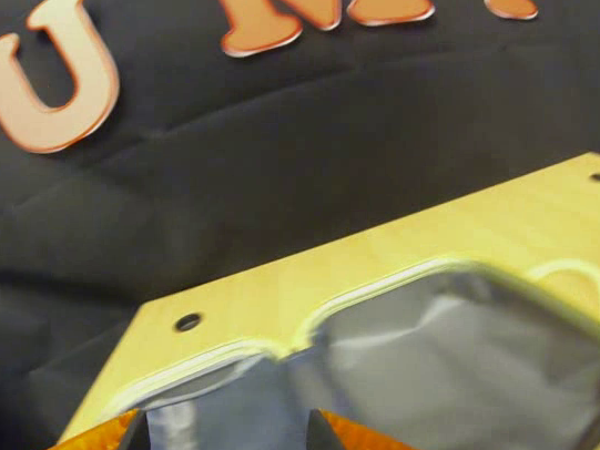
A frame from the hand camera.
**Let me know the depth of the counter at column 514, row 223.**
53.6 cm

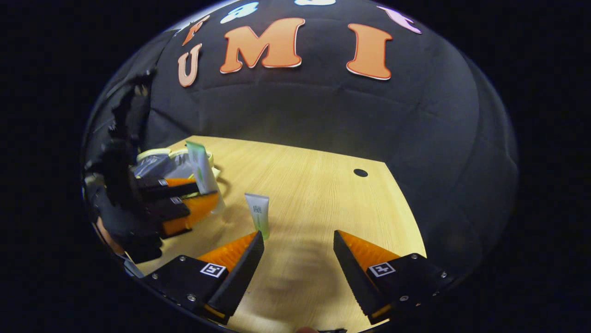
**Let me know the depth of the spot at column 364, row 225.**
29.5 cm

